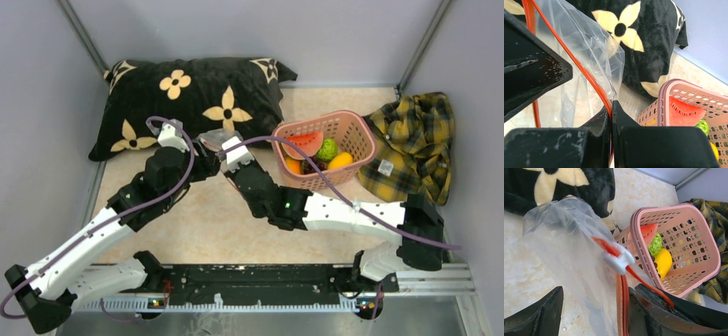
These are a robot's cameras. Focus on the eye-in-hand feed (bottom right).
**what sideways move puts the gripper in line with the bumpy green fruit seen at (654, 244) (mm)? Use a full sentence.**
The lateral shift required before the jaws line up with the bumpy green fruit seen at (654, 244) is 173 mm to the right.

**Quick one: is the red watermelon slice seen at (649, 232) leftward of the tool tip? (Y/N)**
N

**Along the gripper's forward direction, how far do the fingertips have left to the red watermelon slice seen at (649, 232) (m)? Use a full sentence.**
Looking down the gripper's axis, the fingertips are behind the red watermelon slice seen at (649, 232) by 0.288 m.

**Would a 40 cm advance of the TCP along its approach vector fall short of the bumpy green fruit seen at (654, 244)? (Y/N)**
N

